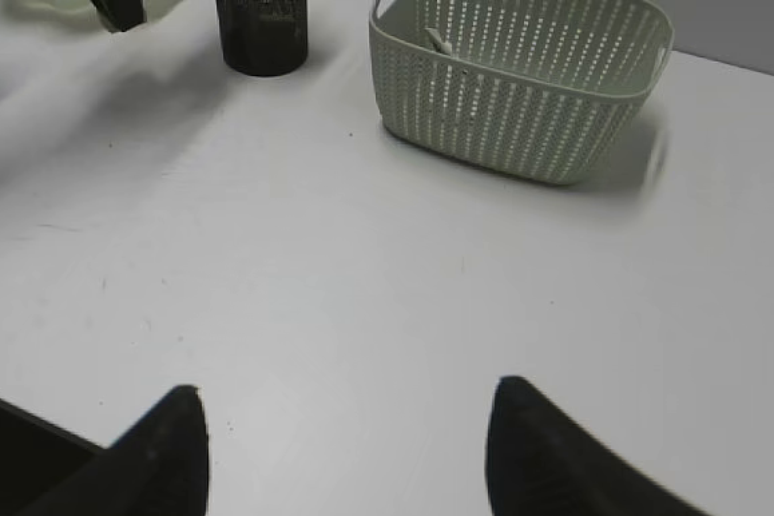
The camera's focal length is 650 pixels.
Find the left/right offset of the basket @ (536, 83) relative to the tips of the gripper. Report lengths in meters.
right: 0.126

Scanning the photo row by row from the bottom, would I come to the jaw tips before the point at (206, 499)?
no

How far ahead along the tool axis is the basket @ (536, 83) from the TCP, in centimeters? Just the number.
33.8

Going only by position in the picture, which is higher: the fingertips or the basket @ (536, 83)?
the basket @ (536, 83)

